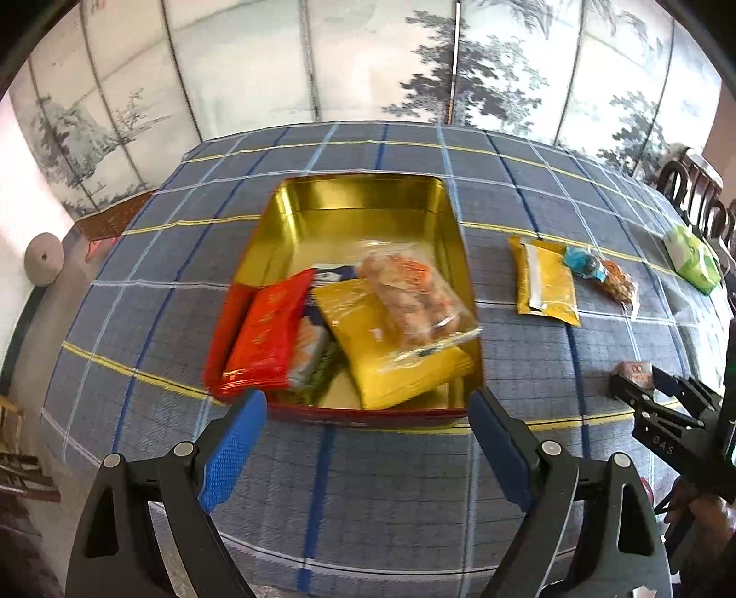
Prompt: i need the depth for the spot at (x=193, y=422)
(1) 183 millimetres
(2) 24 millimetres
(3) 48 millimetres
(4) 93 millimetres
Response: (1) 183 millimetres

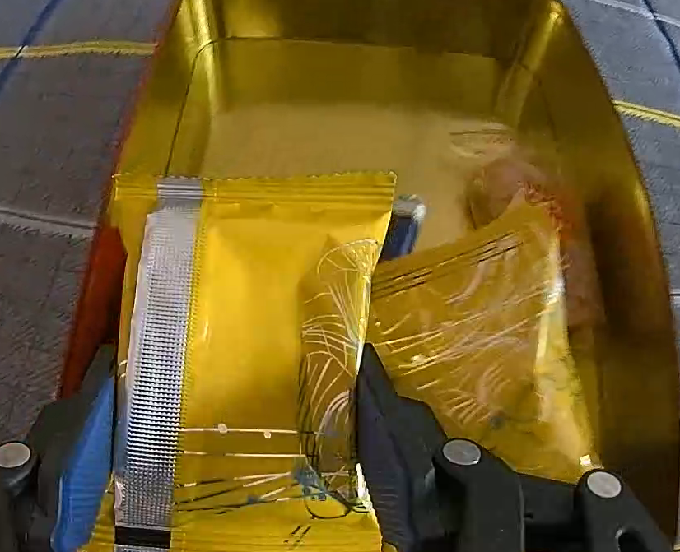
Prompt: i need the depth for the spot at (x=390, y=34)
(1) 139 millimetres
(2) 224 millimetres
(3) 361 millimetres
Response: (2) 224 millimetres

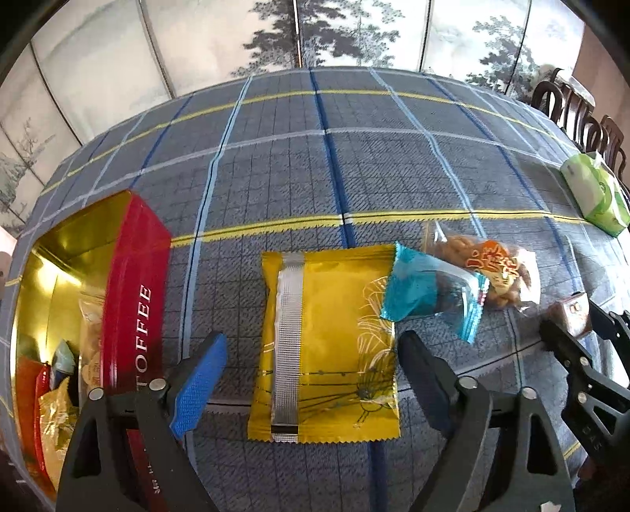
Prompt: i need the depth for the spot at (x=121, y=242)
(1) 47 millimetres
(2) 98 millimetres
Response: (2) 98 millimetres

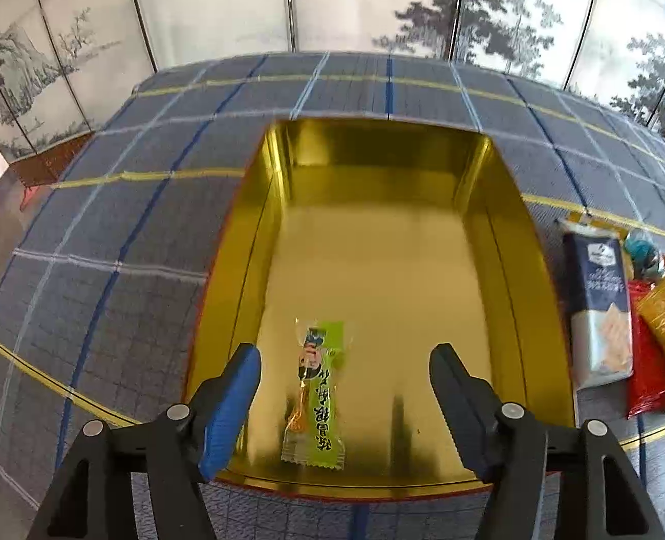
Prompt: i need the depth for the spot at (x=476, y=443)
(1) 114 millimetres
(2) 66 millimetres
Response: (2) 66 millimetres

